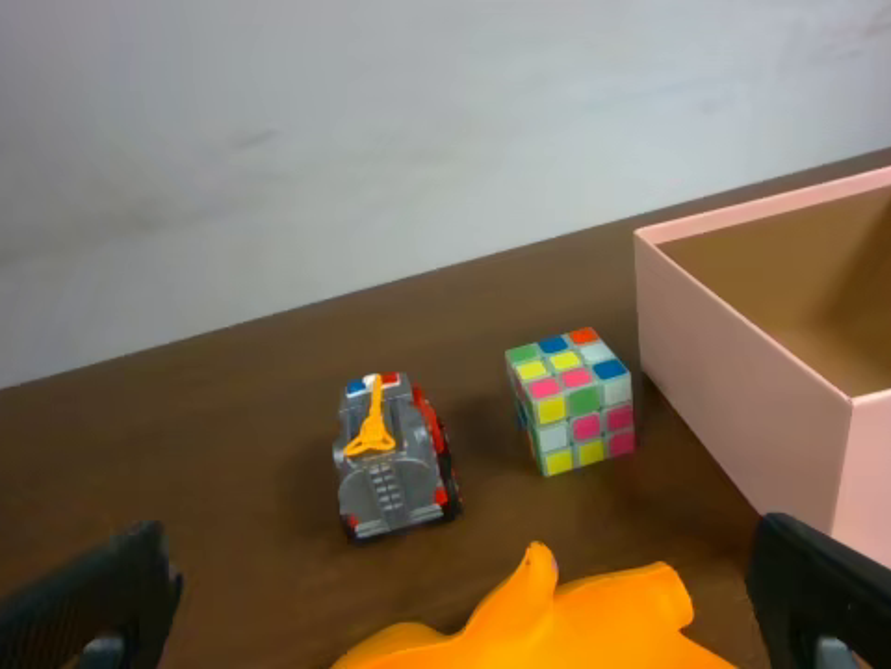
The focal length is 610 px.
Q1. To shrink the gap between the toy car at (398,484) and the multicoloured puzzle cube at (567,372), which way in the picture should the toy car at (398,484) be slid, right or left?
A1. right

Q2. Which side of the frame, right or left, holds the yellow toy at (607,621)?
A2. right

Q3. If the aim is to nudge the toy car at (398,484) so it ends up further from the multicoloured puzzle cube at (567,372), should the gripper contact the toy car at (398,484) on its left or right side from the camera's perspective?
A3. right

Q4. Would the multicoloured puzzle cube at (567,372) lead if the yellow toy at (607,621) and the multicoloured puzzle cube at (567,372) got reeled in toward the camera together?
A4. no

Q5. If the yellow toy at (607,621) were moved to exactly where the multicoloured puzzle cube at (567,372) is, would it look bigger in the photo?
A5. no

